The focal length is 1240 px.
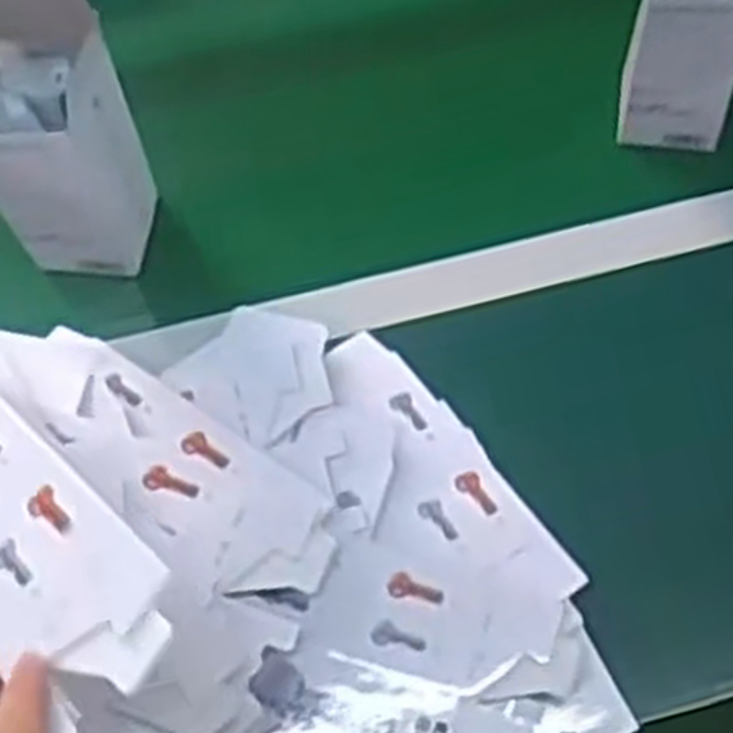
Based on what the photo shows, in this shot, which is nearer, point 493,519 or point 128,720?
point 128,720

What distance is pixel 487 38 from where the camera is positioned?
131.4 cm

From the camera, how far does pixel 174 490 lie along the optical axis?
0.726 meters

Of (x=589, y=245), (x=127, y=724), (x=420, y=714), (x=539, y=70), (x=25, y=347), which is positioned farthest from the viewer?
(x=539, y=70)

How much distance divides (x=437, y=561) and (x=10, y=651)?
27.0cm

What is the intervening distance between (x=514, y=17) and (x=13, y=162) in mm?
696

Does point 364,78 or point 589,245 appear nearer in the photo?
point 589,245

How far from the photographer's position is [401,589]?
726mm

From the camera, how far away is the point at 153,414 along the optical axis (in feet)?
2.509

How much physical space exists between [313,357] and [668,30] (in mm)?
314

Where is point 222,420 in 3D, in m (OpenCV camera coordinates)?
(-0.088, 0.033, 0.776)

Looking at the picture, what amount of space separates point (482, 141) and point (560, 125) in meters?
0.091

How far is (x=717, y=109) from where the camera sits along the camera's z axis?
33.03 inches

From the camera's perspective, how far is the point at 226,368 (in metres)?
0.798

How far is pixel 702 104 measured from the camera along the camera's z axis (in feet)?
2.753

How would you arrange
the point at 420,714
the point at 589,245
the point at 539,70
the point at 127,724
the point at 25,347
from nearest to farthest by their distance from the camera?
1. the point at 127,724
2. the point at 420,714
3. the point at 25,347
4. the point at 589,245
5. the point at 539,70

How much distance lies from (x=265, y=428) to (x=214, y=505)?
2.87 inches

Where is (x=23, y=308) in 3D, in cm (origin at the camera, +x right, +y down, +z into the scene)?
(-33.2, -5.6, 123.0)

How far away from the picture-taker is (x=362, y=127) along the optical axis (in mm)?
1391

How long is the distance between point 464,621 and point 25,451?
0.270 metres

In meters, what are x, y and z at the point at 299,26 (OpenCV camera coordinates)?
(-0.071, -0.361, 1.320)

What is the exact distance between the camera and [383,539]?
0.750m

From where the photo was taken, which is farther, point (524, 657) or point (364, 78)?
point (364, 78)
